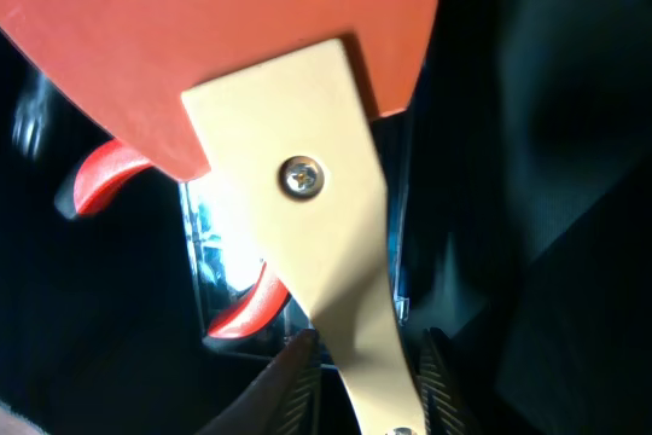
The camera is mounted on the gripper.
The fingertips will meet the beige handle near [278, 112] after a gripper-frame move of 2 centimeters left, 6 centimeters up and 1 centimeter forward.
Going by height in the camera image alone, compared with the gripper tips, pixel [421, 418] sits lower.
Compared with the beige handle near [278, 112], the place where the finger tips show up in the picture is lower.
